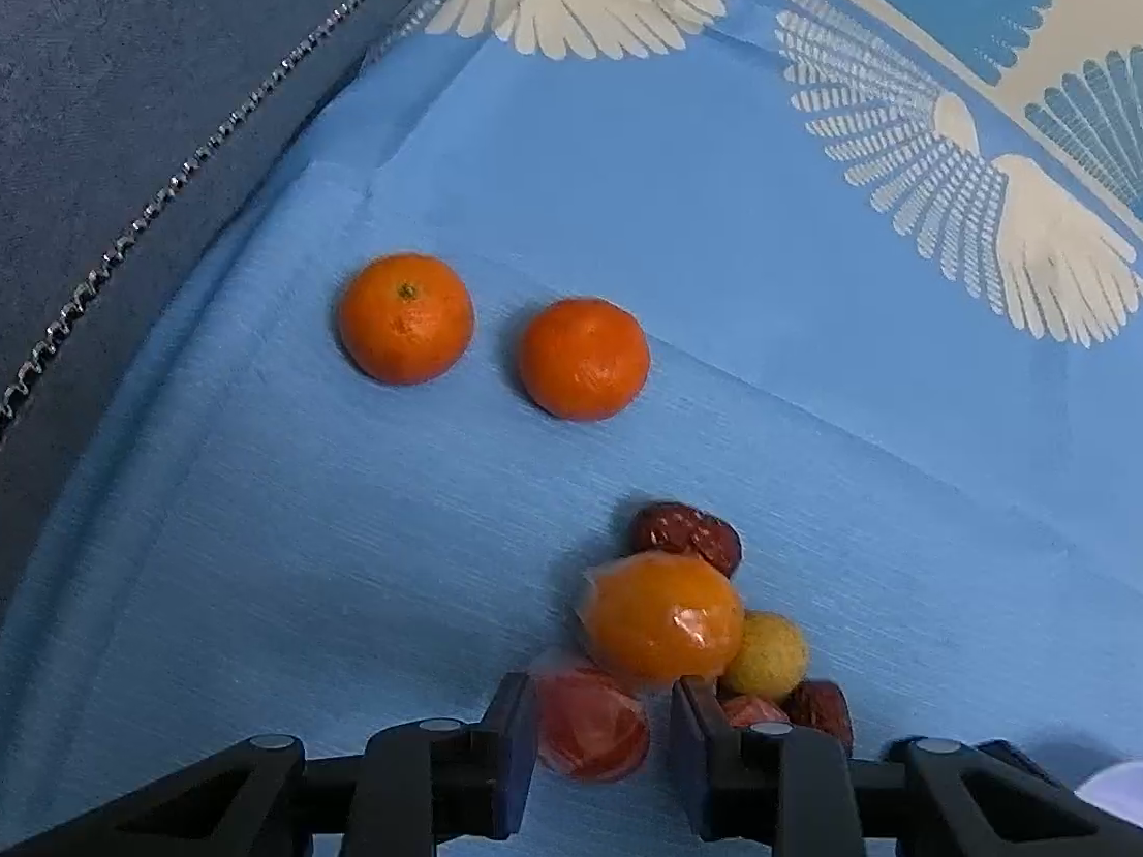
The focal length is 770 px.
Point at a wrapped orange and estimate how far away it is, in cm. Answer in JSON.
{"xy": [665, 619], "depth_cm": 19.1}
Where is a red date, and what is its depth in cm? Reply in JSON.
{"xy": [685, 534], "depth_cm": 21.6}
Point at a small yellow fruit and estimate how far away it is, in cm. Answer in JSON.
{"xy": [766, 655], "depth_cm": 21.0}
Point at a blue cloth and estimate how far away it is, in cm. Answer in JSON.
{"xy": [838, 250], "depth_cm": 31.1}
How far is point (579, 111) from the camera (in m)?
0.292
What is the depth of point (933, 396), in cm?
29.9
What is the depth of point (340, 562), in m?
0.197
